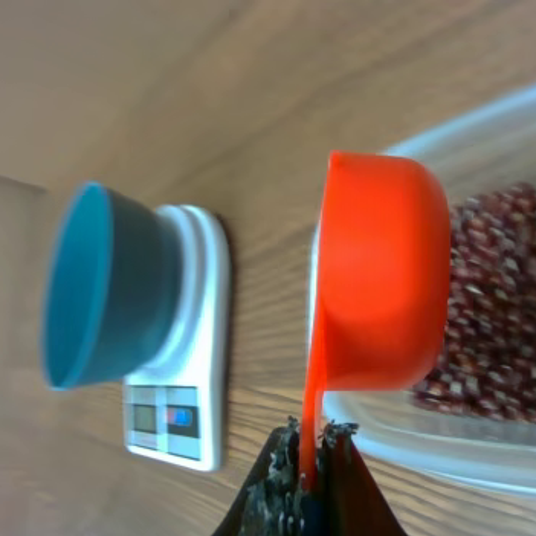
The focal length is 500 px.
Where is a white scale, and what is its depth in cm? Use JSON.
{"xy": [176, 388], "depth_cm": 40.3}
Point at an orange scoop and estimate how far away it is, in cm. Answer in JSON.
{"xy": [382, 260], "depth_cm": 11.0}
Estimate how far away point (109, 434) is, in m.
0.551
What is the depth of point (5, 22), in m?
0.544
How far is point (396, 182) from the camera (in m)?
0.118
